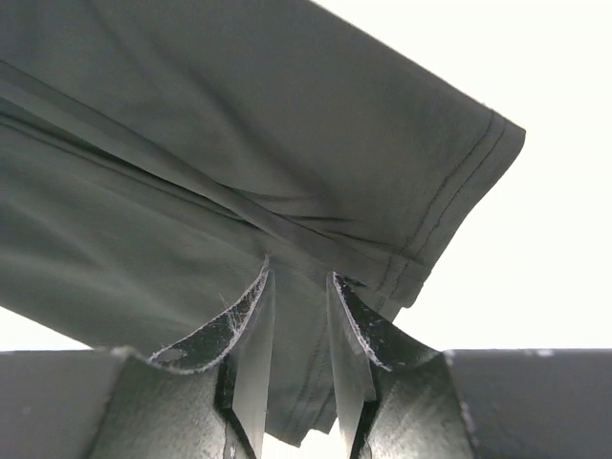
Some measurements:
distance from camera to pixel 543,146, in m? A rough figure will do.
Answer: roughly 0.18 m
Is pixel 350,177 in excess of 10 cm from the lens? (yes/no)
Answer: yes
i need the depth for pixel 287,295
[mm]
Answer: roughly 208 mm
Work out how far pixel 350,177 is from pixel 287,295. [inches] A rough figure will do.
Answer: roughly 3 in
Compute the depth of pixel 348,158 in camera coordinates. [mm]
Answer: roughly 187 mm
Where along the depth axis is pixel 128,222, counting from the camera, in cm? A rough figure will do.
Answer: roughly 20 cm
